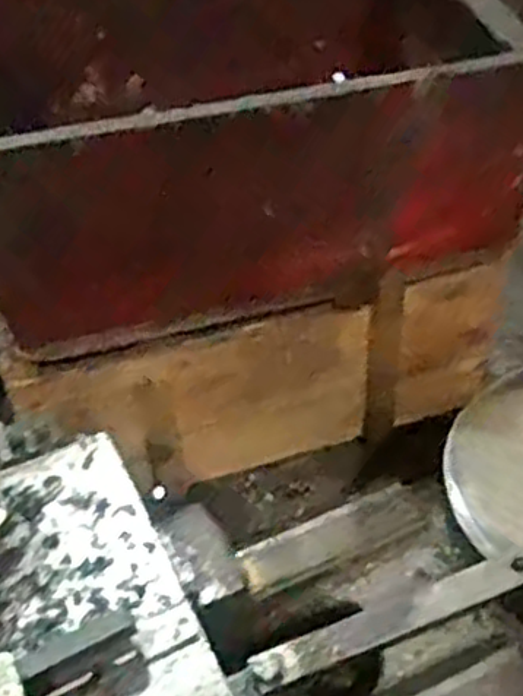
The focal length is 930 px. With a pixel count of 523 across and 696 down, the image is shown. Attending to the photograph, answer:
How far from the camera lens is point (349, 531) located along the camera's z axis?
1.831 feet

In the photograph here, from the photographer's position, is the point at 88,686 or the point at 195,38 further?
the point at 195,38

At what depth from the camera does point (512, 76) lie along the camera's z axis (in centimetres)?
54.4

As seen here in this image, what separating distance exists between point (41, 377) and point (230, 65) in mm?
296

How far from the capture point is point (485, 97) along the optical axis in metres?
0.550

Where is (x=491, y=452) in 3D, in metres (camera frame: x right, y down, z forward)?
(0.139, 0.063, 0.558)

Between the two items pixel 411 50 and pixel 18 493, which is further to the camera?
pixel 411 50

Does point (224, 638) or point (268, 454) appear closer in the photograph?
point (224, 638)

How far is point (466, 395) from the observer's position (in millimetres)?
756

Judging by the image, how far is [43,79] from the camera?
28.12 inches

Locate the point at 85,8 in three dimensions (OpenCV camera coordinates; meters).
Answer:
(-0.130, -0.251, 0.692)

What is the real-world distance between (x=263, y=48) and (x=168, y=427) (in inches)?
12.01

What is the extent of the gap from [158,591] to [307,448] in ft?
0.947

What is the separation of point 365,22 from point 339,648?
0.482m

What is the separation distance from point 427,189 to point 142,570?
0.970ft

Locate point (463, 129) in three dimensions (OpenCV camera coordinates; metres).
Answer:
(0.123, -0.133, 0.564)

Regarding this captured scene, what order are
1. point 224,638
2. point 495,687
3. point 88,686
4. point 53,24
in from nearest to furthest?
point 88,686
point 495,687
point 224,638
point 53,24

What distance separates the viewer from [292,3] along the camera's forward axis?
2.349 ft

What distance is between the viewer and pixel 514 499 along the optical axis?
539 millimetres

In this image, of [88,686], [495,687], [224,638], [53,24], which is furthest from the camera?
[53,24]

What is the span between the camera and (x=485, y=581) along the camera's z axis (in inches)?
19.14

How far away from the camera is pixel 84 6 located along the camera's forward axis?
0.691 m

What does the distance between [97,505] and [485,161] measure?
0.321 metres
